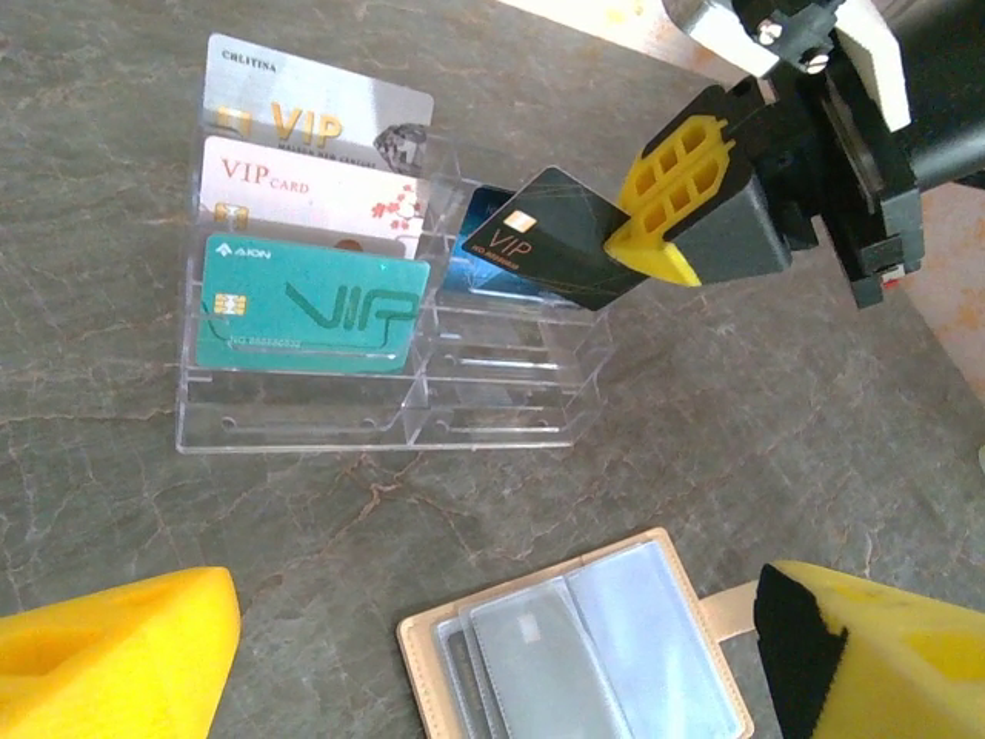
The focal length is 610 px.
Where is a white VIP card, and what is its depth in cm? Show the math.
Location: (268, 96)
Edges: (204, 80), (426, 134)
Size in the image = sqrt((426 - 204)^2 + (134 - 80)^2) = 228 px
True size: about 8.4 cm
Distance = focal length * true size / size in the image = 610 * 8.4 / 228 = 22.5 cm
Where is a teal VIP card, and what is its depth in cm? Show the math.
Location: (288, 307)
Edges: (202, 299), (415, 316)
Size in the image = sqrt((415 - 202)^2 + (316 - 299)^2) = 214 px
True size: about 8.5 cm
Distance = focal length * true size / size in the image = 610 * 8.5 / 214 = 24.2 cm
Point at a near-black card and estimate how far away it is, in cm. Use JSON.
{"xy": [545, 237], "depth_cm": 24.7}
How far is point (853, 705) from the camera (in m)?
0.068
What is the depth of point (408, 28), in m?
0.476
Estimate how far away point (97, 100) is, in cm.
30.6
